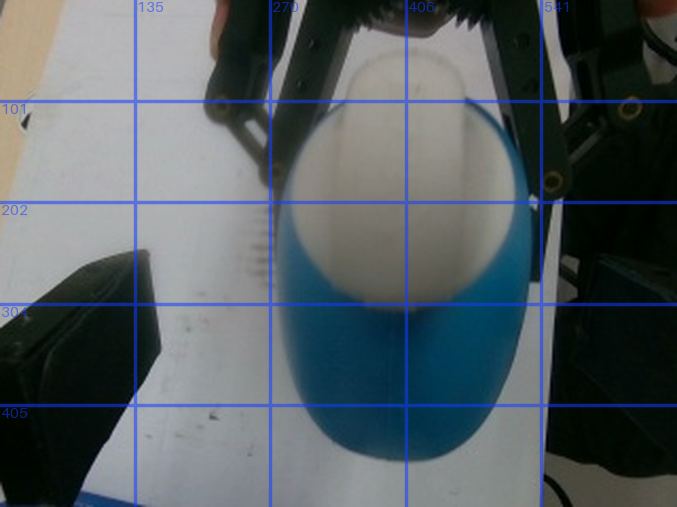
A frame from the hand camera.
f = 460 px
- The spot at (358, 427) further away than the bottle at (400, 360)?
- Yes
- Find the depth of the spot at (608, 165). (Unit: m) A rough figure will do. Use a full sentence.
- The spot at (608, 165) lies at roughly 0.48 m from the camera.
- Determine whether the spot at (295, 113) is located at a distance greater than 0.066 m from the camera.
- Yes
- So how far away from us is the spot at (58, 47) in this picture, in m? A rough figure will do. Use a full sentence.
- From the lens, the spot at (58, 47) is about 0.46 m away.
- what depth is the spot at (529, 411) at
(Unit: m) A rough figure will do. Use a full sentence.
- Looking through the camera, the spot at (529, 411) is about 0.35 m away.
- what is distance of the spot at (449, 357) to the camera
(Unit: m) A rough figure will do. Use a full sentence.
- In this image, the depth of the spot at (449, 357) is roughly 0.08 m.
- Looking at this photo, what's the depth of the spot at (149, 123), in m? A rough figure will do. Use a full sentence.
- Measured from the camera, the spot at (149, 123) is 0.43 m away.
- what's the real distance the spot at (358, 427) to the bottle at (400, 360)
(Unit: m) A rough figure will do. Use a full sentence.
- The direct distance between the spot at (358, 427) and the bottle at (400, 360) works out to 0.03 m.
